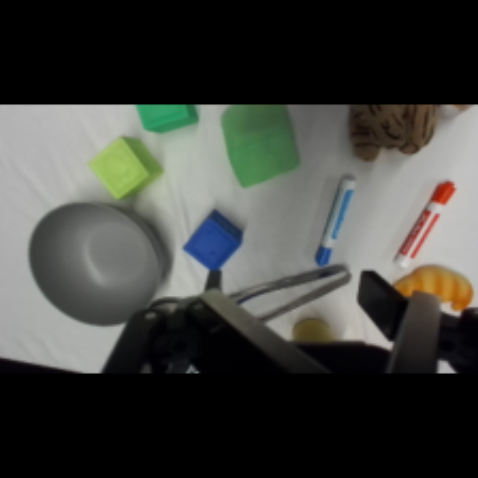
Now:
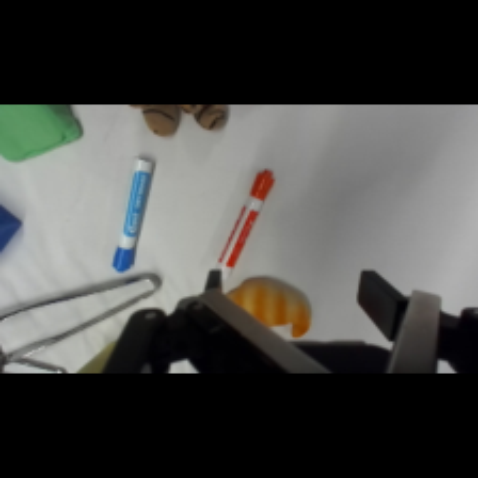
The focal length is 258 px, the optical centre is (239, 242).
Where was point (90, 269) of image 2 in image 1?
[293, 265]
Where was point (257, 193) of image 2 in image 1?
[440, 199]
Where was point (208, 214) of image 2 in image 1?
[392, 218]
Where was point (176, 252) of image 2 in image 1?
[363, 249]
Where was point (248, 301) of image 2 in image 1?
[429, 283]
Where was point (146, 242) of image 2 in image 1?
[340, 242]
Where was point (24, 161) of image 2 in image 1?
[251, 186]
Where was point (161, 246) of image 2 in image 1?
[351, 245]
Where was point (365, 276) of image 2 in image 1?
on the gripper
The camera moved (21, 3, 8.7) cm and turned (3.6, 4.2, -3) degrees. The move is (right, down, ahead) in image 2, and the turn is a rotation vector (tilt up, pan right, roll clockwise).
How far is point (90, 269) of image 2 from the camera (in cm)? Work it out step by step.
In image 1: (293, 265)
Lens distortion: small
With the camera's turn undone = (293, 265) rotated by (-3.6, -4.2, 3) degrees = (272, 283)
Parallax in x = 272 - 90 = 182 px
Pixels from centre = 272 - 239 = 33 px
Depth = (focal length * move right - pixels from centre * move ahead) / parallax = (258 * 21 - 33 * 8.7) / 182 = (5418 - 287.1) / 182 = 5130.9 / 182 = 28.2 cm
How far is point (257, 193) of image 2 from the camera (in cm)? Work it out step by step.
In image 1: (440, 199)
Lens distortion: small
With the camera's turn undone = (440, 199) rotated by (-3.6, -4.2, 3) degrees = (411, 227)
Parallax in x = 411 - 257 = 154 px
Pixels from centre = 411 - 239 = 172 px
Depth = (focal length * move right - pixels from centre * move ahead) / parallax = (258 * 21 - 172 * 8.7) / 154 = (5418 - 1496.4) / 154 = 3921.6 / 154 = 25.5 cm
